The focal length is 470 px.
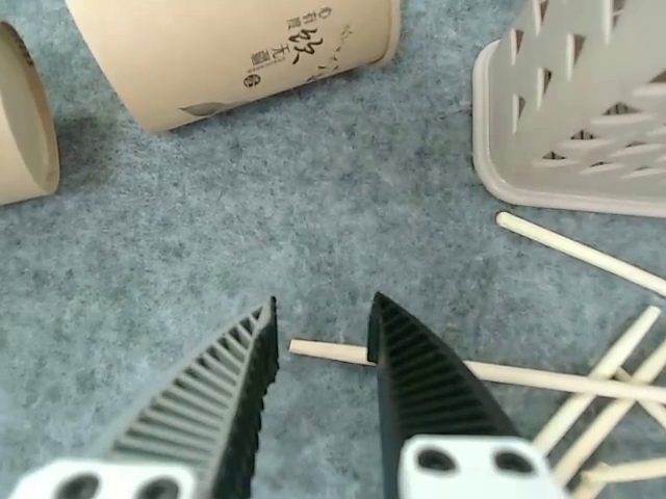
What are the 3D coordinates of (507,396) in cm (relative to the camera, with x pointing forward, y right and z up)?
(16.4, 6.1, -5.0)

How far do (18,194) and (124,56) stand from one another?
0.214 ft

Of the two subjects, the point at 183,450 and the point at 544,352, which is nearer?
the point at 183,450

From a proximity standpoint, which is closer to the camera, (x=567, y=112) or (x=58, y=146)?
(x=567, y=112)

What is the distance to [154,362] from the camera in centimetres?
17.0

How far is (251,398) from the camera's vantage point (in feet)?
0.32

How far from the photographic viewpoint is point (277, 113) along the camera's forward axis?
7.81 inches

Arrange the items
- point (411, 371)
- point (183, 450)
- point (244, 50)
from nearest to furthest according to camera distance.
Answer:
point (183, 450) → point (411, 371) → point (244, 50)

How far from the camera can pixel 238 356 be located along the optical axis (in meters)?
0.10

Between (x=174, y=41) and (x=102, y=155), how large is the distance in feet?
0.22

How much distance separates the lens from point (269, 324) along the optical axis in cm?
12.1

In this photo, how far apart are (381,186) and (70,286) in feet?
0.41

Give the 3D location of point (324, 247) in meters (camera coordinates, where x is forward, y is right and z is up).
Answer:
(0.185, -0.003, 0.002)

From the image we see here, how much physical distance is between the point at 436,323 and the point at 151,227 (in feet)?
0.38

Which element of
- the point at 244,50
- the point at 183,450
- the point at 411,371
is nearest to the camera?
the point at 183,450

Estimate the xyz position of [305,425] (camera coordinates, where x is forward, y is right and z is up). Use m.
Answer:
(0.163, -0.009, -0.060)

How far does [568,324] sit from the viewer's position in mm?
174

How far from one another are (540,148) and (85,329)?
0.18 m

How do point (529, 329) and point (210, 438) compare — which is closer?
point (210, 438)

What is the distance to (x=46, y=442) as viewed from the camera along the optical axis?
0.16 meters

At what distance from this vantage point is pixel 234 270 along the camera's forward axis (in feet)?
0.59

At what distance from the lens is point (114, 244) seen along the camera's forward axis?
0.18m

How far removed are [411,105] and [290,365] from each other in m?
0.12
